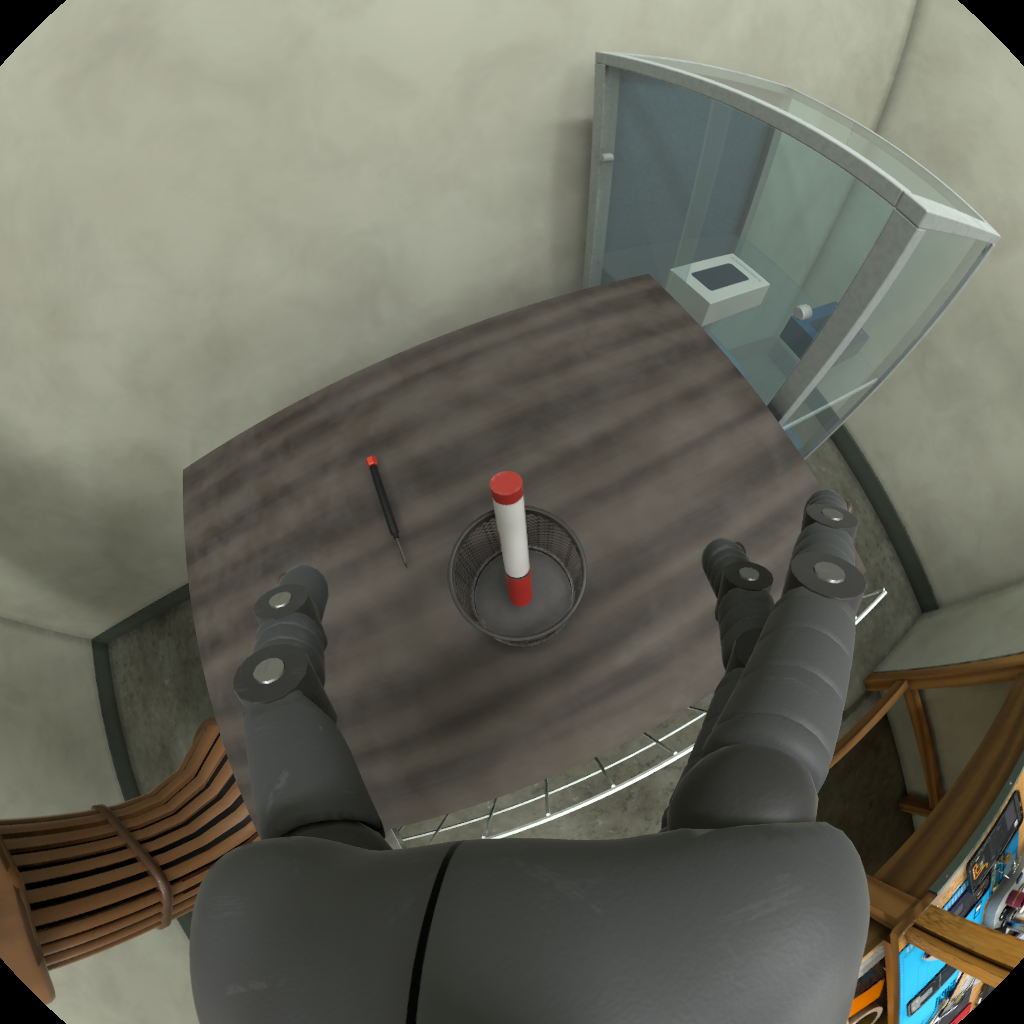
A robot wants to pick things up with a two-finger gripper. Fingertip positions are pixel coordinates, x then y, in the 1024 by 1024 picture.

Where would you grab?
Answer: [[487, 542], [542, 489]]

